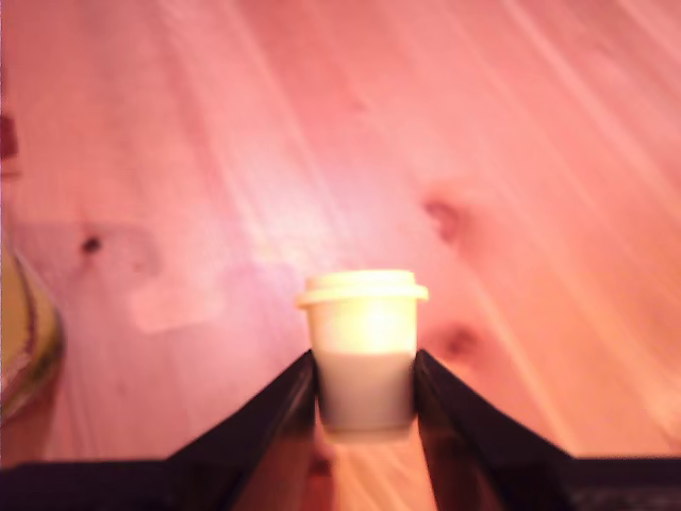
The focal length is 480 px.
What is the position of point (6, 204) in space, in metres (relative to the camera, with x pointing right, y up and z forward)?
(-0.164, 0.027, 0.235)

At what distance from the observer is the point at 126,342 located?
0.209 m

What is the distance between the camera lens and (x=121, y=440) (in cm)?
19.1

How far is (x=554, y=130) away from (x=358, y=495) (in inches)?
9.37

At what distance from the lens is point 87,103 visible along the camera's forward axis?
10.61 inches

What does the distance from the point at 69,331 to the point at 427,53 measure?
0.871 feet

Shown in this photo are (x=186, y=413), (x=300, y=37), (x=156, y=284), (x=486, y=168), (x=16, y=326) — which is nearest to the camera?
(x=16, y=326)

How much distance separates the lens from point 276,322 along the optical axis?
220 mm

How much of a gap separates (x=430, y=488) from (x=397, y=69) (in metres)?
0.243

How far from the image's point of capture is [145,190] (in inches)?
9.72

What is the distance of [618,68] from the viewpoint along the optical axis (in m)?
0.332

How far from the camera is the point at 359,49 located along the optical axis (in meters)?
0.315

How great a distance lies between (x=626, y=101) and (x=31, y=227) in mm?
356

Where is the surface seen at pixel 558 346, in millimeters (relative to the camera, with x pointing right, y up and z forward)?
(101, -41, 228)

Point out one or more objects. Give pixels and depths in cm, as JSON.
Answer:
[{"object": "coffee capsule", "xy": [365, 352], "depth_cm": 11.3}]

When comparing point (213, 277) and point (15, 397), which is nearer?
point (15, 397)

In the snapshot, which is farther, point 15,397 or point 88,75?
point 88,75

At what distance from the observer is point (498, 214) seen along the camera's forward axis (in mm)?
262
